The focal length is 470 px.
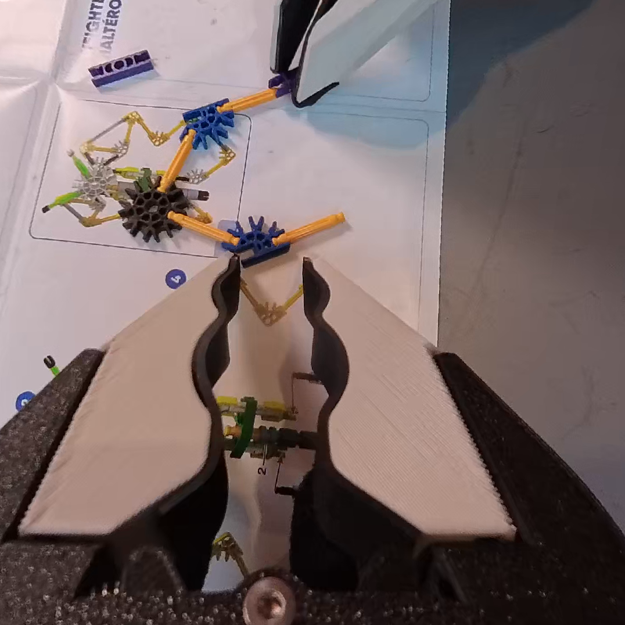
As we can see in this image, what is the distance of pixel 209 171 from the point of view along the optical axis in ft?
0.53

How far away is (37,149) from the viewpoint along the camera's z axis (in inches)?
6.27

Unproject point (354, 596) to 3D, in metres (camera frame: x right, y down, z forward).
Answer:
(0.004, 0.032, 0.054)

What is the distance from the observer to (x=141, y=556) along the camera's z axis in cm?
5.8

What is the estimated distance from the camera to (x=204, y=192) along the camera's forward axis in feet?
0.52

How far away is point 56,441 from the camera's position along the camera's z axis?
0.240 feet

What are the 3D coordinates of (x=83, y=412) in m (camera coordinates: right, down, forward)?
(-0.040, 0.017, 0.079)

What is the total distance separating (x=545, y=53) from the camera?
17.8 centimetres

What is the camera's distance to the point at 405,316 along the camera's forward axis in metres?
0.15

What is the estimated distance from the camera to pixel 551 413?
150 millimetres

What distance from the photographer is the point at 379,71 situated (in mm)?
173
